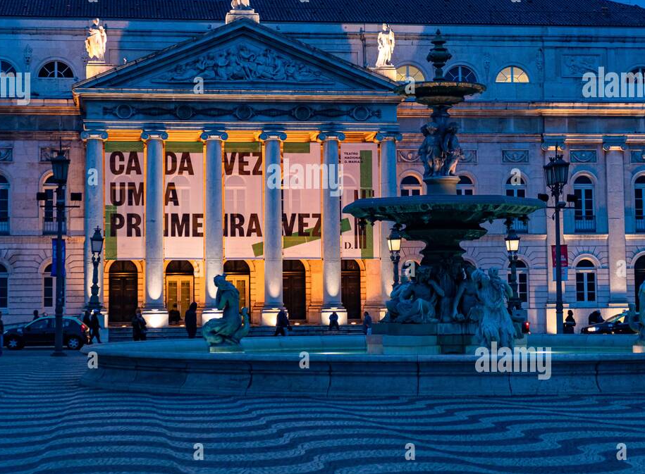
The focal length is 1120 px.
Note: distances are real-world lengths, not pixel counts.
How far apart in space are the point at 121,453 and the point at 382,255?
41.4 metres

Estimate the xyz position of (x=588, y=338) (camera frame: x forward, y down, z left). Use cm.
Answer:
(2707, 244, -642)

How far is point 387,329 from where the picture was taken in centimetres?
2202

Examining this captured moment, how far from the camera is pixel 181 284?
5506 centimetres

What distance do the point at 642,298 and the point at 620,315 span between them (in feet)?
80.4

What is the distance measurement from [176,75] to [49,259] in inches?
450

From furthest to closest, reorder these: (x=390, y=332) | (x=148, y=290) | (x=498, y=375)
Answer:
(x=148, y=290) → (x=390, y=332) → (x=498, y=375)

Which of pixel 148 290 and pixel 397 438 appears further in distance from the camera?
pixel 148 290

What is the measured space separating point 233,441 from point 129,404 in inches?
187

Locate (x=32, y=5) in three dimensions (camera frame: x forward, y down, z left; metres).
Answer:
(57.17, -11.93, 14.95)

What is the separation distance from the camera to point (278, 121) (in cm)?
5233

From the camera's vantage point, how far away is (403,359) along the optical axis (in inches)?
702

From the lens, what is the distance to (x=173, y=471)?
427 inches

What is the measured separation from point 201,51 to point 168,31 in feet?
19.3

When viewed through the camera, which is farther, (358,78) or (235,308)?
(358,78)

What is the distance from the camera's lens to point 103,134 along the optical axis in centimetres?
5138

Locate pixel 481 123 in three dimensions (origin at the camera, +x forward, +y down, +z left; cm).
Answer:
(5745, -584, -819)

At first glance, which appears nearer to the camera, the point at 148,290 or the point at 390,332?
the point at 390,332

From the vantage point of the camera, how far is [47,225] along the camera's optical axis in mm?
54830

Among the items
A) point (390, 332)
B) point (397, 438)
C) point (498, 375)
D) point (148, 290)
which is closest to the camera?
point (397, 438)

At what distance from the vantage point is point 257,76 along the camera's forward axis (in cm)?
5211

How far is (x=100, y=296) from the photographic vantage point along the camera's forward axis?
50.6 metres

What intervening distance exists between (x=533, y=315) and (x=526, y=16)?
1609cm
